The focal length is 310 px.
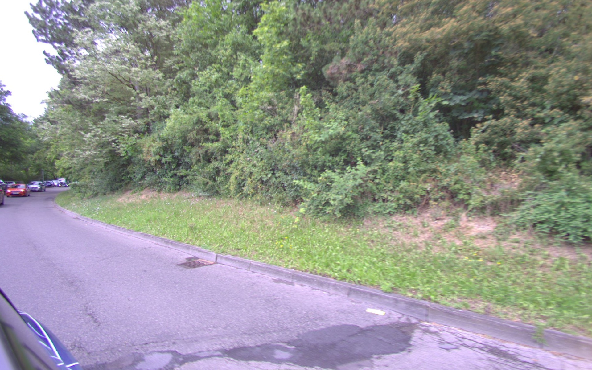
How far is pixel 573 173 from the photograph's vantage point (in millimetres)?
4207

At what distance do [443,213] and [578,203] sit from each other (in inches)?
68.7

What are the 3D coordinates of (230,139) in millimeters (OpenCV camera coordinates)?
(-2054, -1453, 10380)

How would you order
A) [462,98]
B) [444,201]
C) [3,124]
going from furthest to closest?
1. [3,124]
2. [462,98]
3. [444,201]

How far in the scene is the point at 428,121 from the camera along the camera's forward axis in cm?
622

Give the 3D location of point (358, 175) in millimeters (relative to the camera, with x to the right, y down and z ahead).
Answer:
(1322, -164, 6033)

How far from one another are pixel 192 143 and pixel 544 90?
33.7ft

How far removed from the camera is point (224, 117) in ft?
33.1

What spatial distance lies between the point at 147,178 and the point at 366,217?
1331 cm

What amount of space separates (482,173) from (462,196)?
51 cm

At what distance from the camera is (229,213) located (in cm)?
801

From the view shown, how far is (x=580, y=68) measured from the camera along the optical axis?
4728 mm

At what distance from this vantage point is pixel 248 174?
368 inches

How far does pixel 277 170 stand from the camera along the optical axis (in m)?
8.64

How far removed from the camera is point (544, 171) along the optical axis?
4.54 metres

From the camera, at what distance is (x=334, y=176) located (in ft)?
21.9

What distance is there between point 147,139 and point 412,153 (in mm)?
12484

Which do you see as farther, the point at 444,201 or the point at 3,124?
the point at 3,124

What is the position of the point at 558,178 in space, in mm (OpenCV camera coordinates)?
(3885, -79, 4467)

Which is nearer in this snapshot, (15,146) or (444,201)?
(444,201)

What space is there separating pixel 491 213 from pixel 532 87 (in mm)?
2663

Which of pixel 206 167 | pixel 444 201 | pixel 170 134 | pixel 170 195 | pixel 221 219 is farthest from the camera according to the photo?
pixel 170 134

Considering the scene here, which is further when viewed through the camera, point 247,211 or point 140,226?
point 140,226
